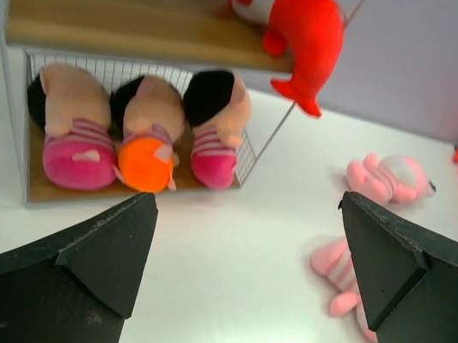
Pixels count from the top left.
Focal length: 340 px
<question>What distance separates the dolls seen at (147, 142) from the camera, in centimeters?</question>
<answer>41.9 centimeters</answer>
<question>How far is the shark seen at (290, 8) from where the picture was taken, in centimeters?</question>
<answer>32.7 centimeters</answer>
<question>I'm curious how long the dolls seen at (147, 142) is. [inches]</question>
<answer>6.2 inches</answer>
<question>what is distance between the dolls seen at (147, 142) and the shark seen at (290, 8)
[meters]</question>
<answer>0.230 meters</answer>
